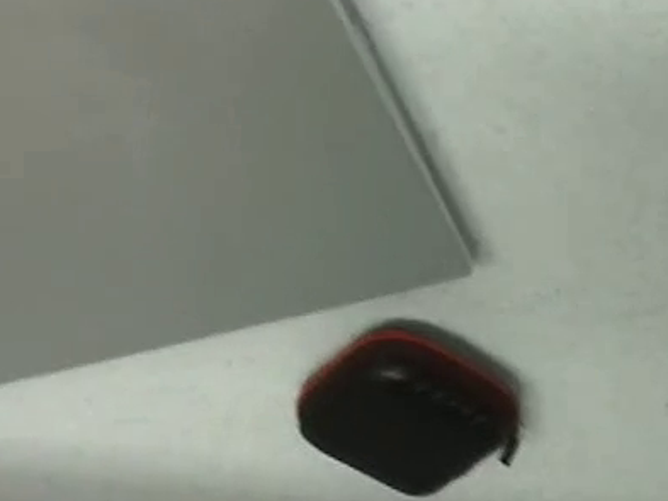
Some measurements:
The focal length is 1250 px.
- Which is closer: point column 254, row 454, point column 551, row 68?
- point column 551, row 68
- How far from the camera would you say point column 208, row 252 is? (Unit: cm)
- 45.5 centimeters
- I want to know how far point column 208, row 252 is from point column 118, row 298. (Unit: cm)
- 4.3 centimeters
